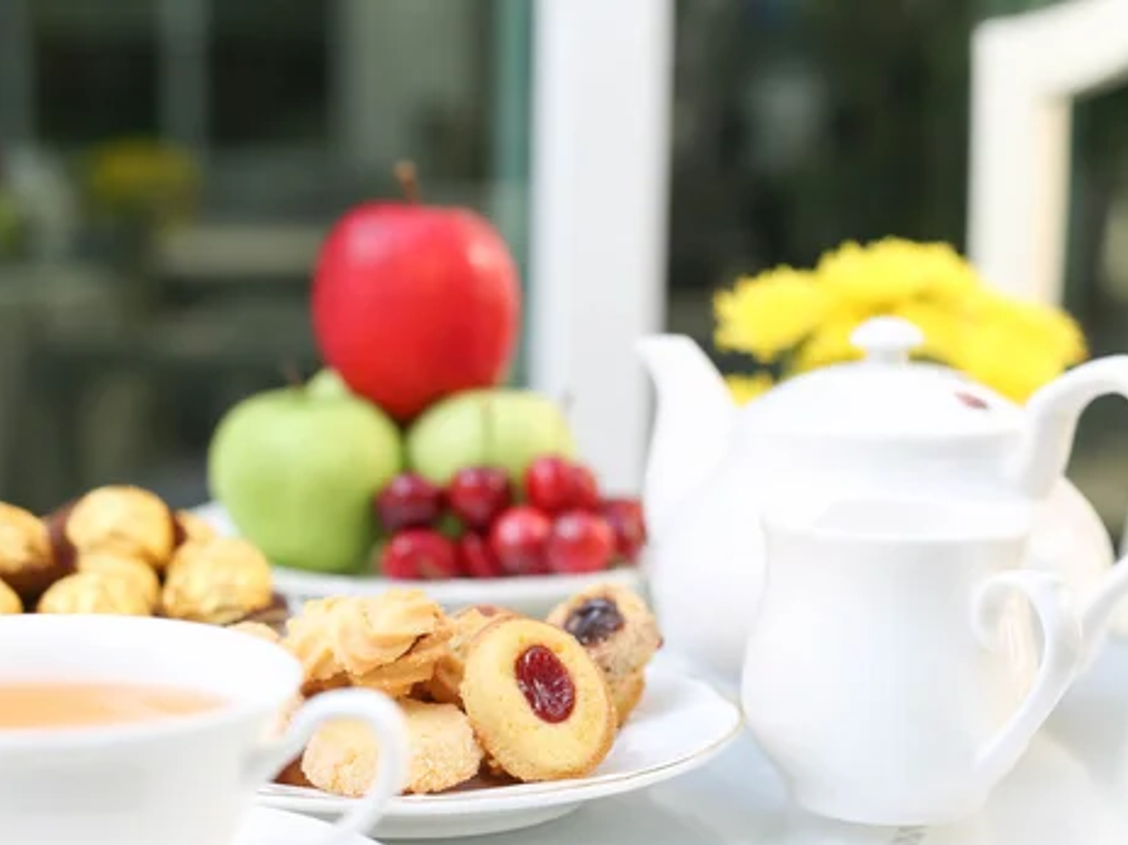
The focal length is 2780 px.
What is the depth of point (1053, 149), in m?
1.33
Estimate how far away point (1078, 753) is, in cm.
95.6
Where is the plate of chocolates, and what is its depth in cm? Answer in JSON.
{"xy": [66, 568], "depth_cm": 100.0}
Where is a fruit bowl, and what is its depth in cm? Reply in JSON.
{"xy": [442, 592], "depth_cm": 108.9}
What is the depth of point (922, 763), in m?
0.83
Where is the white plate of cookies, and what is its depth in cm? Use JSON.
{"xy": [498, 712], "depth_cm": 82.5}
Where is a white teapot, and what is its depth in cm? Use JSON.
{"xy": [888, 459], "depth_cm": 89.1}
